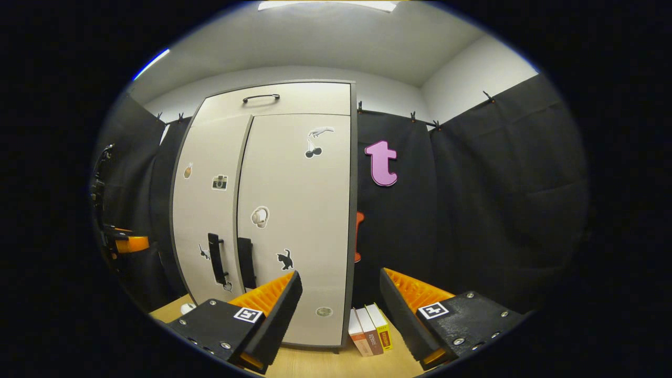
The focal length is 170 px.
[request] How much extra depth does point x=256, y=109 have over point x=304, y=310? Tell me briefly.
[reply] Relative to the camera, point x=256, y=109 is deeper than point x=304, y=310 by 89mm.
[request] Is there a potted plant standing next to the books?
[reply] No, there is no potted plant beside the books.
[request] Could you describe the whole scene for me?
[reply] A robot's gripper with black and orange jaws reaches toward a pale cabinet decorated with stickers. Black fabric hangs around the area, with a pinkish letter t on it, and a few books stand on the light wooden surface to the right of the cabinet.
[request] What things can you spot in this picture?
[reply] A cabinet with stickers, books, black curtains, a pink letter, gripper jaws
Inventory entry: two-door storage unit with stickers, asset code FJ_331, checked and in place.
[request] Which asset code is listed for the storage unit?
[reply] FJ_331
